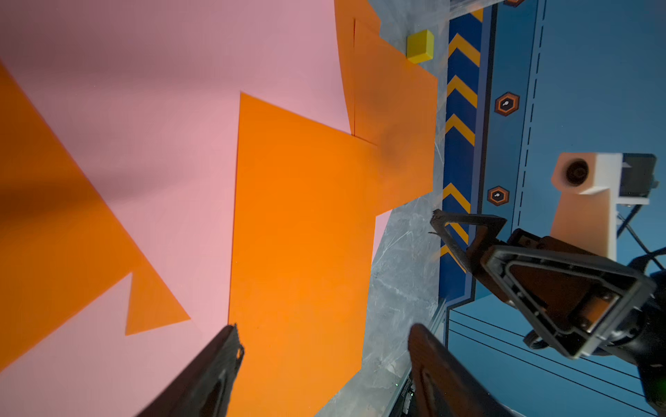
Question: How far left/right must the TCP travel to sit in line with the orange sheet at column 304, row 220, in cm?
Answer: Left by 2.1cm.

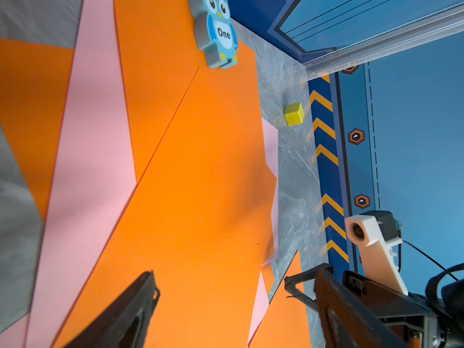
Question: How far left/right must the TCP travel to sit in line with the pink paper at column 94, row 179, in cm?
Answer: Left by 8.7cm.

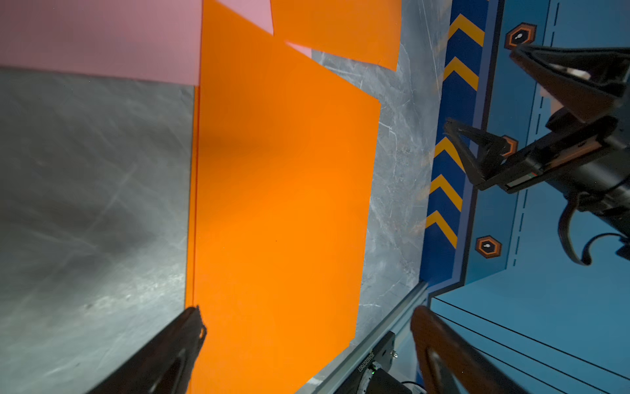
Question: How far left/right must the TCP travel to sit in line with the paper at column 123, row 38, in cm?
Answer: Left by 8.8cm.

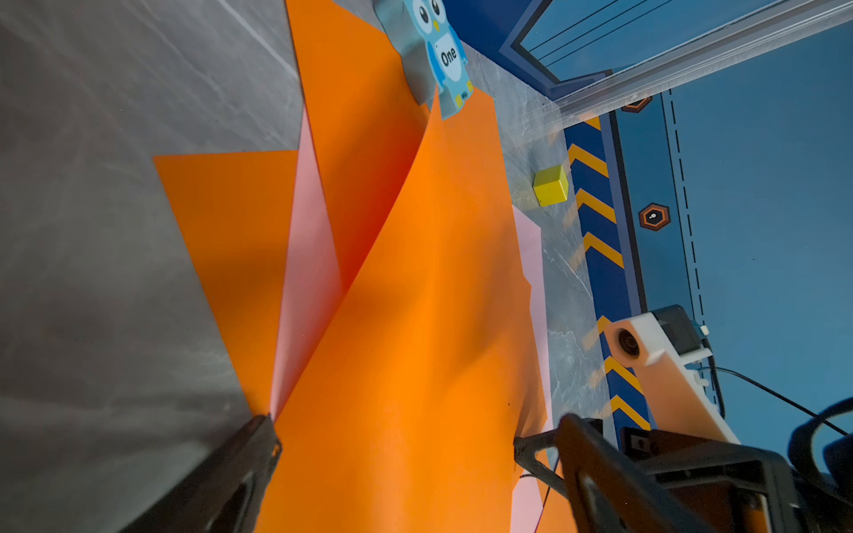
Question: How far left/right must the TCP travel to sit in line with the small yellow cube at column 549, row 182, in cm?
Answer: Right by 15.0cm.

